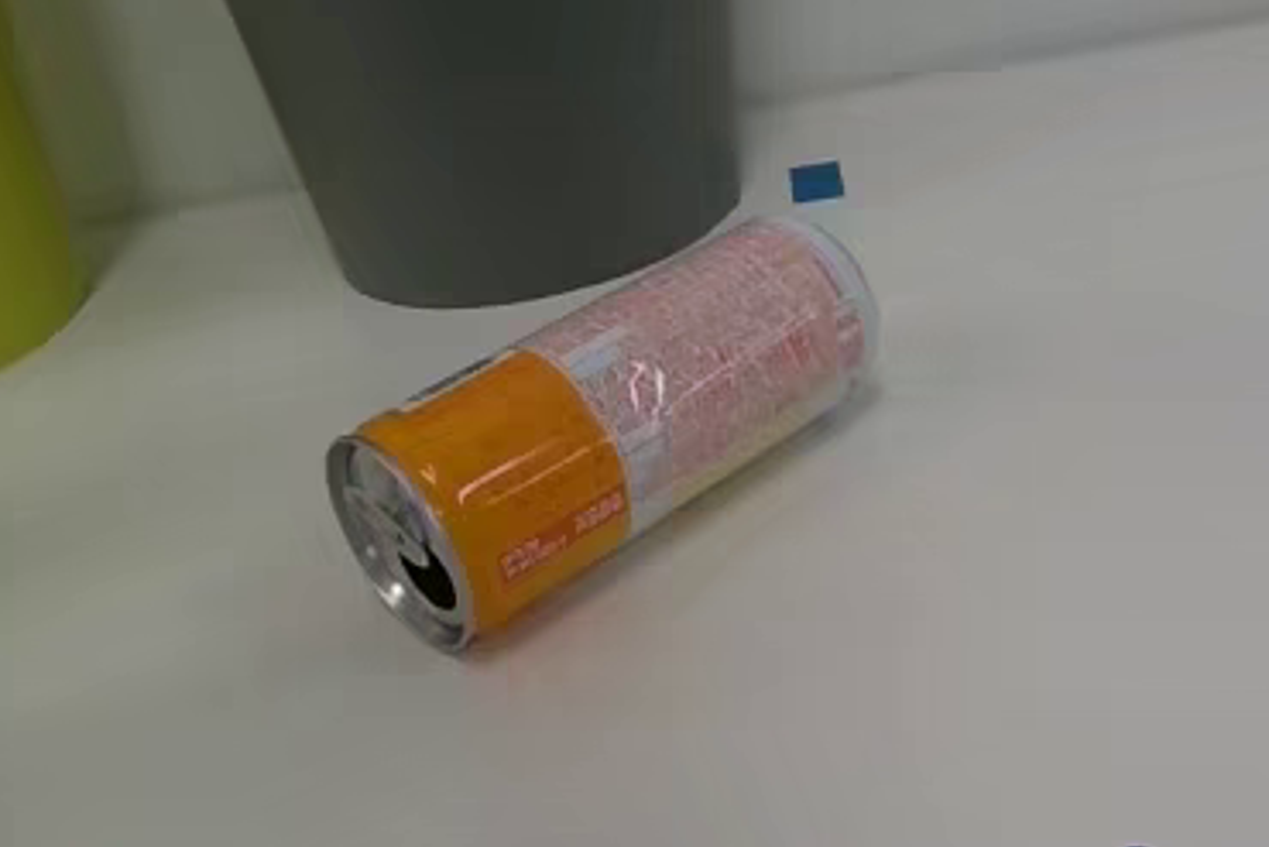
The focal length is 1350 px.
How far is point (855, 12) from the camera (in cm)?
57.2
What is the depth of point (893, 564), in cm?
29.8
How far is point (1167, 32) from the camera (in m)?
0.574
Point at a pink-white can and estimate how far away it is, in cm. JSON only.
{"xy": [608, 420], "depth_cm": 29.0}
